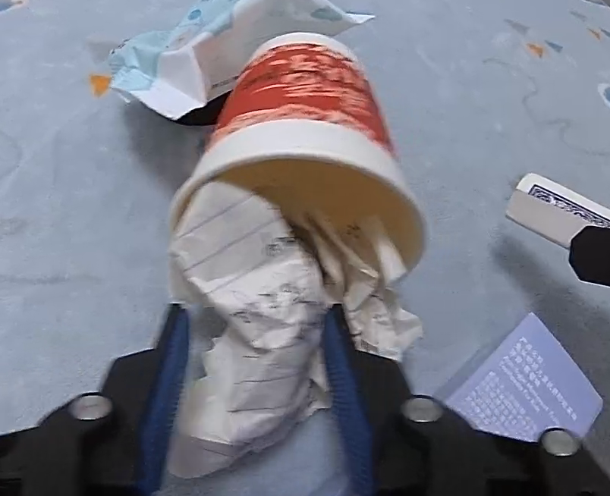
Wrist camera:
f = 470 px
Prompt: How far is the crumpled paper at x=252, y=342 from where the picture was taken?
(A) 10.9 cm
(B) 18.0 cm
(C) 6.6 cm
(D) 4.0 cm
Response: A

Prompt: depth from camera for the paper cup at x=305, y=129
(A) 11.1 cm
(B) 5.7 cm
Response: A

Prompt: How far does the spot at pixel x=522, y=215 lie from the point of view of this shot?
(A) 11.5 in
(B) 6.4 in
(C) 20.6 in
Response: B

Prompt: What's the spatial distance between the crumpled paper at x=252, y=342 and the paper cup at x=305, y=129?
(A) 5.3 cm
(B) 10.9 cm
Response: A

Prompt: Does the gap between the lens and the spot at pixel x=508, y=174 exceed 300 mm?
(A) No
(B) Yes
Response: A

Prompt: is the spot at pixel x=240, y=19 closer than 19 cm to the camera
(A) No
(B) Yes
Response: B

